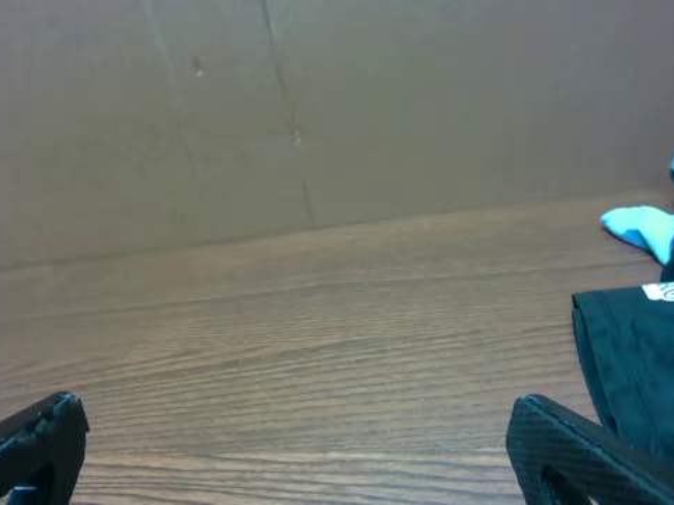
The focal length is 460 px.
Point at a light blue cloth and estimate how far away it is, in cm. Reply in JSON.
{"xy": [645, 226], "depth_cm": 43.9}
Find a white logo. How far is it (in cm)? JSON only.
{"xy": [670, 292], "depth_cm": 34.2}
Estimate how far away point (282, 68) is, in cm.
55.0
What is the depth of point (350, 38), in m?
0.524
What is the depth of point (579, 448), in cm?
7.3
